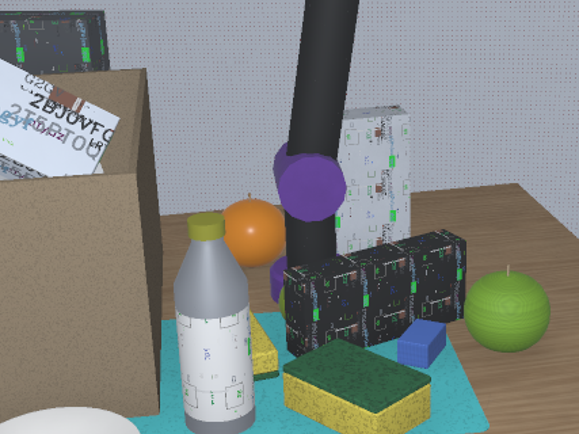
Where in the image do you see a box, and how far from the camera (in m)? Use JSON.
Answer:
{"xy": [374, 178], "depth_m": 1.216}

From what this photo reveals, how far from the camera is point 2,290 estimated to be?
0.905 metres

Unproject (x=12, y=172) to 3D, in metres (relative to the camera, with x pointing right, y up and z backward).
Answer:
(-0.254, 0.040, -1.025)

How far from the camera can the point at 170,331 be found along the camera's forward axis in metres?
1.111

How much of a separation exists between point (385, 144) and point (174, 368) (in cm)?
34.9

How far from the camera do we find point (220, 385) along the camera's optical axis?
0.903 meters

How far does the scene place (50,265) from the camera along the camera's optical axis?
35.47 inches

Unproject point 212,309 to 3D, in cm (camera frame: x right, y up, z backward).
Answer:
(-6.1, -7.4, -87.9)

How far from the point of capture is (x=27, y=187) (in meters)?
0.877

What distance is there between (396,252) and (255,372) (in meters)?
0.179

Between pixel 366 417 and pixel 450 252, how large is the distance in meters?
0.248

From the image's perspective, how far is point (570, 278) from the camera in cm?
119.2

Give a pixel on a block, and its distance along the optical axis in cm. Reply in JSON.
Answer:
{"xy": [421, 343], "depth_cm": 100.9}

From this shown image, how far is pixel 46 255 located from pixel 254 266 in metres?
0.378

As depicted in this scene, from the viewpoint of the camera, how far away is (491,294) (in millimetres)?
1009

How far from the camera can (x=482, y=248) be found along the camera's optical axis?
1.281 m

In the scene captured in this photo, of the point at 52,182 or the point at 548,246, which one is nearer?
the point at 52,182
